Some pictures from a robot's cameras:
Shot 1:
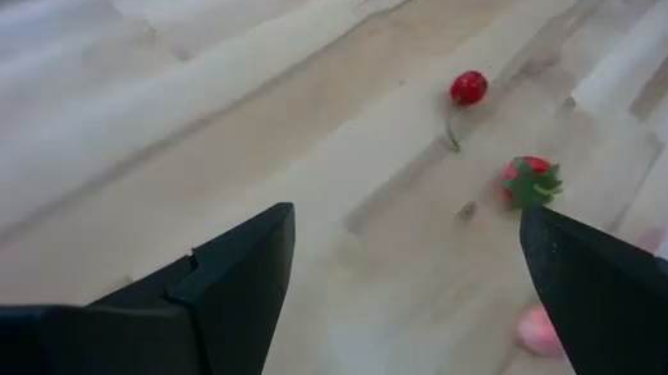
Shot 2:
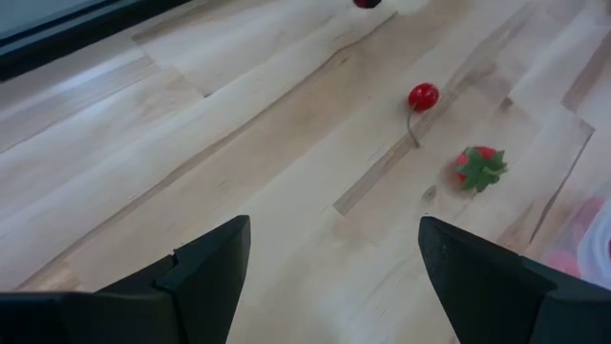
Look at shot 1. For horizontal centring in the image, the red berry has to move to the left.
